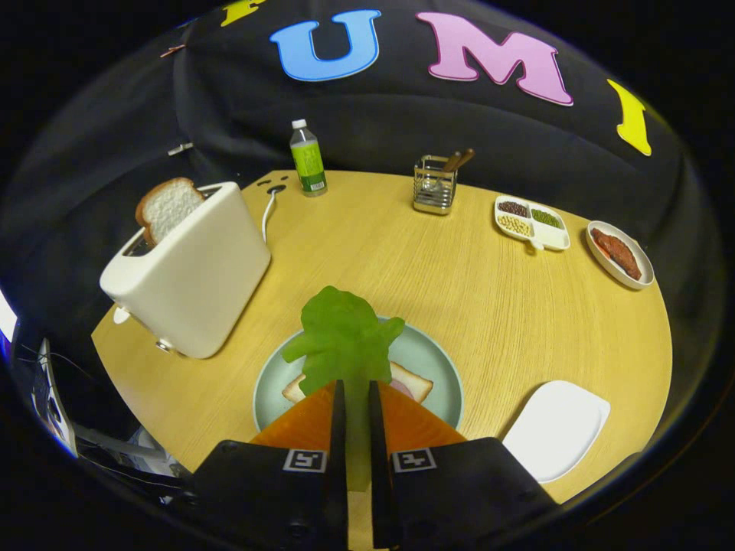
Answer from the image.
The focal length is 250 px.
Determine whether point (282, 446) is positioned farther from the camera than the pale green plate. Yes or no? no
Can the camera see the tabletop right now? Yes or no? yes
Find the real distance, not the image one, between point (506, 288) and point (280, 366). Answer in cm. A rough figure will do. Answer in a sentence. Point (506, 288) and point (280, 366) are 31 cm apart.
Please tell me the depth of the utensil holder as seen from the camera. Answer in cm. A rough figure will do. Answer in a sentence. The distance from the camera to the utensil holder is 42 cm.
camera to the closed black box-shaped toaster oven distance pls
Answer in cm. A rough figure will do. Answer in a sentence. I can't tell, because I don't see any closed black box-shaped toaster oven.
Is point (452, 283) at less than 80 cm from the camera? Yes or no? yes
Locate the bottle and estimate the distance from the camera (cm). (308, 158), 48 cm
